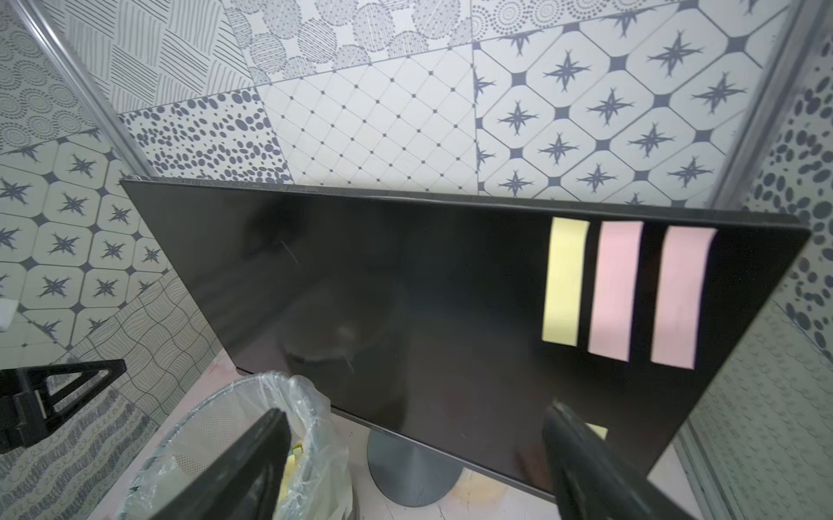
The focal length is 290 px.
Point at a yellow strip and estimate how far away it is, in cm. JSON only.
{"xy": [568, 232], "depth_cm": 18.2}
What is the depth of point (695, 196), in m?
0.498
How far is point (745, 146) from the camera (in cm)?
42.4
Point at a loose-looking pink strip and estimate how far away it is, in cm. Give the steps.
Pixel: (687, 244)
Endpoints: (669, 365), (691, 227)
Span in pixels = sqrt((691 - 669)**2 + (365 - 227)**2) = 140 px
Real span ~ 7.4 cm
Distance = focal length * real span / span in pixels = 290 * 7.4 / 140 = 15.3 cm
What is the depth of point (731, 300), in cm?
16.7
